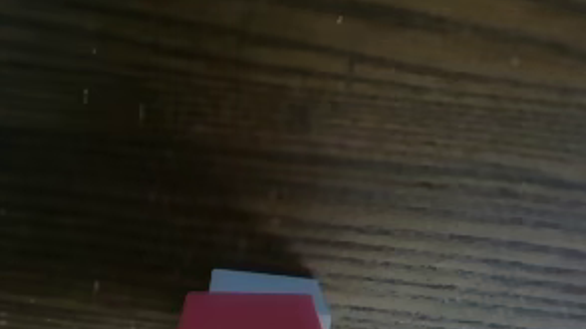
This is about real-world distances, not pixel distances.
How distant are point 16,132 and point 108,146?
0.02 meters

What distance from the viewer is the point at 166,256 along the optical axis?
0.506ft

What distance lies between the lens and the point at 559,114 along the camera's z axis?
159 millimetres

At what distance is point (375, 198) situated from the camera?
6.18 inches

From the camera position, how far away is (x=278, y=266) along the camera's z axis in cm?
15.7

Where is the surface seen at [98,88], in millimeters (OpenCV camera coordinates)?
(-45, -17, 149)

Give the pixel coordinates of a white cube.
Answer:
(272, 288)

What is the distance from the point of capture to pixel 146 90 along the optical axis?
0.15 metres

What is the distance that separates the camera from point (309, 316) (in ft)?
0.38

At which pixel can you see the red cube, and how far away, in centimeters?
[252, 328], 10.9 centimeters

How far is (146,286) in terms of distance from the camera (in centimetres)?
15.4

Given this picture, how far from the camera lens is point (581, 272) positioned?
16.3 centimetres

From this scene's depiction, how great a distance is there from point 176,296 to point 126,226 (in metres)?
0.02

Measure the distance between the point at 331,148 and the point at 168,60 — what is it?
43mm

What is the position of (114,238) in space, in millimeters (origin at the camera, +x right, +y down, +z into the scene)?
(-43, 18, 153)

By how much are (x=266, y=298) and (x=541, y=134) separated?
0.08 metres
